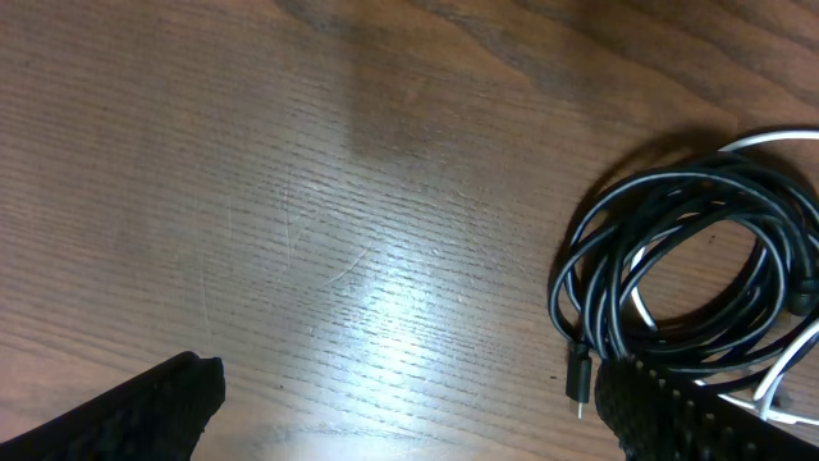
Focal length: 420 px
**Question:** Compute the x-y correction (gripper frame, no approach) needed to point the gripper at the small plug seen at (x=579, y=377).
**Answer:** Go 7.7 cm to the right and 7.1 cm down.

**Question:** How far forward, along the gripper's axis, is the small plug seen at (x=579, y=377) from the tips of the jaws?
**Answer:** Around 7.1 cm to go.

